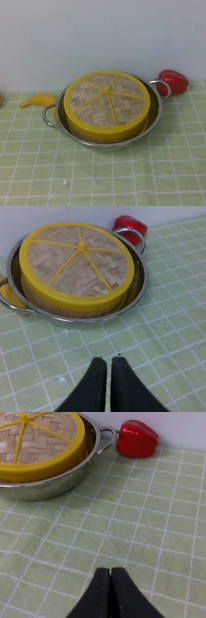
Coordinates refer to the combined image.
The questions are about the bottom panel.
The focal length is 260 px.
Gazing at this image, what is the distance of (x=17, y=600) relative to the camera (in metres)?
0.375

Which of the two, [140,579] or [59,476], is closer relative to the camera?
[140,579]

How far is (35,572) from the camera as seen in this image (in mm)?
405

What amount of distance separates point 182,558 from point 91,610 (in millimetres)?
355

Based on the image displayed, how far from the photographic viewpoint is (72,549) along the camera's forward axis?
43.2 centimetres

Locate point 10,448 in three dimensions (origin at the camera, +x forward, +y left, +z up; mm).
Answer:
(471, 167, 120)

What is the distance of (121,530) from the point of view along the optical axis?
1.486 feet

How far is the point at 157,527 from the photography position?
1.486ft

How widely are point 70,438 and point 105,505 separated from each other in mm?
143

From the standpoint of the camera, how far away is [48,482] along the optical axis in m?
0.449

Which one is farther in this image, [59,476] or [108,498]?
[108,498]

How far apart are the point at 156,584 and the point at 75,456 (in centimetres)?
26.7

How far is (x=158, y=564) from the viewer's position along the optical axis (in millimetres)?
403

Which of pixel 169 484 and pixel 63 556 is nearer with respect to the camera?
pixel 63 556

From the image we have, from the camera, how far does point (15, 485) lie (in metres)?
0.439

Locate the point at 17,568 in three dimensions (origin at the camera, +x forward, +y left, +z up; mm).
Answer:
(411, 136, -86)

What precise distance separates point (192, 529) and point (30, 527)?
286 mm
